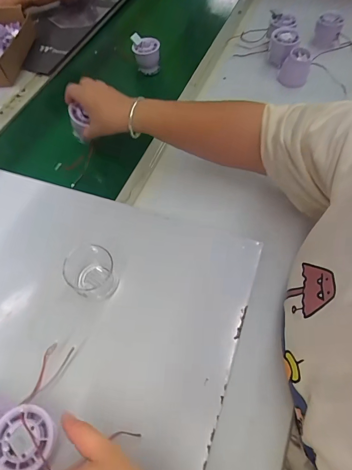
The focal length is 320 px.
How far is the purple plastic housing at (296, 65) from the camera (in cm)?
64.3
